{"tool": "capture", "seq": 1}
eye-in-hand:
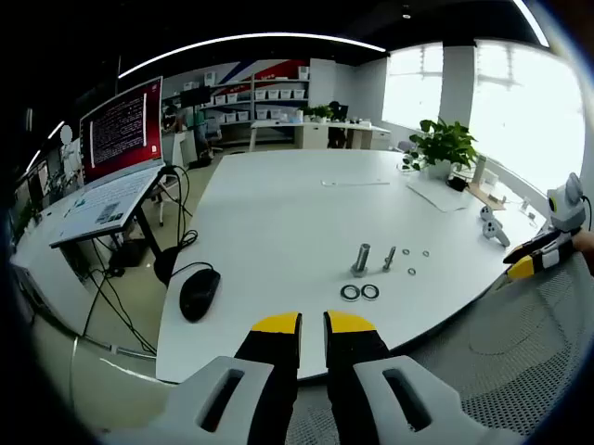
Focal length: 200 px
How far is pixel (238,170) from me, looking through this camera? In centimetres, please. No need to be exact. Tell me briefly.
The camera is separated from pixel (238,170) by 85 cm.
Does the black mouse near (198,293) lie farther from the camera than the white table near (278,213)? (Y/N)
N.
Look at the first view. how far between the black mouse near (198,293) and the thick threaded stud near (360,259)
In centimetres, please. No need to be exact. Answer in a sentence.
Going straight from the black mouse near (198,293) to the thick threaded stud near (360,259) covers 29 cm.
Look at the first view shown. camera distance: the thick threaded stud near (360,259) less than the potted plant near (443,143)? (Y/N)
Y.
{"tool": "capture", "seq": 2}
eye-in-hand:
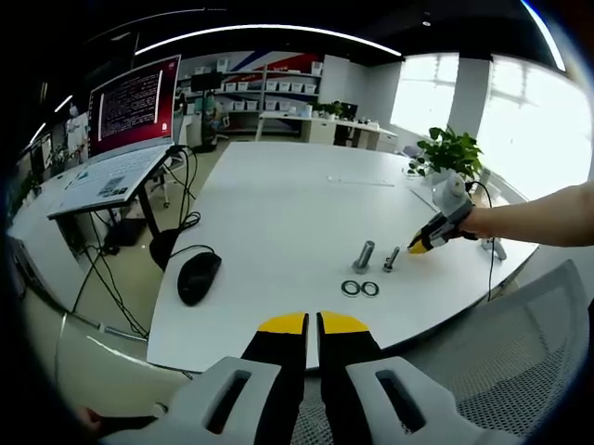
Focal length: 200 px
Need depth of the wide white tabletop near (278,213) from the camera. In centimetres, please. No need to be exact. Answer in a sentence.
The range from the camera to the wide white tabletop near (278,213) is 50 cm.
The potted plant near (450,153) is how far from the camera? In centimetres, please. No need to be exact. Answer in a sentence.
The distance between the lens and the potted plant near (450,153) is 79 cm.
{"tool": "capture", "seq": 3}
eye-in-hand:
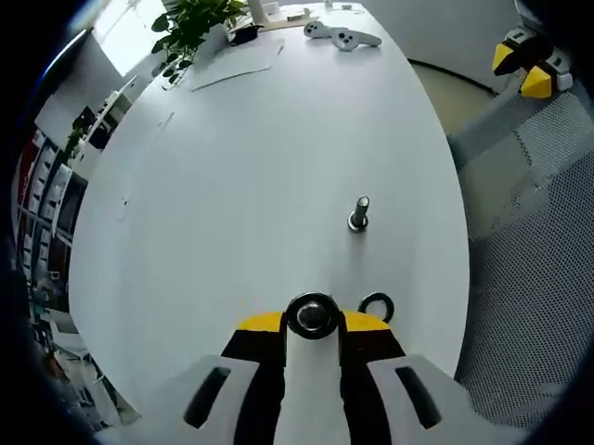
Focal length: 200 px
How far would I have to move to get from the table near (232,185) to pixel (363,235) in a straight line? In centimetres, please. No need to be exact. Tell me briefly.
The table near (232,185) and pixel (363,235) are 17 cm apart.
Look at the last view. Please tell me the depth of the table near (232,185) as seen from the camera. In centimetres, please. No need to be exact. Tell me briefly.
The table near (232,185) is at a depth of 24 cm.
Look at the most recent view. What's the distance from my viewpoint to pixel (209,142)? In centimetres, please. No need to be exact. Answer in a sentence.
Relative to the camera, pixel (209,142) sits at a depth of 27 cm.
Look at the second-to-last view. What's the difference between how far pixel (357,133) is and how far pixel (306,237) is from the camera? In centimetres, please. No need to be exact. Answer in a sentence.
Measured from the camera, pixel (357,133) sits behind pixel (306,237) by 328 cm.
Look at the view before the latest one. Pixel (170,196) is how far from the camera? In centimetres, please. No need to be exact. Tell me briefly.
The camera sees pixel (170,196) at a depth of 201 cm.
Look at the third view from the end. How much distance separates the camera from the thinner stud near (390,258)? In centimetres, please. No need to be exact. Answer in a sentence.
Relative to the camera, the thinner stud near (390,258) sits at a depth of 36 cm.
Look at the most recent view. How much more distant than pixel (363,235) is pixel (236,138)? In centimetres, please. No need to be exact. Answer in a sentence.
Pixel (236,138) is farther from the camera than pixel (363,235) by 7 cm.
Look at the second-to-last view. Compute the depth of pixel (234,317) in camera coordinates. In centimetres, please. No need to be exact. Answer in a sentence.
Seen from the camera, pixel (234,317) lies at a depth of 26 cm.
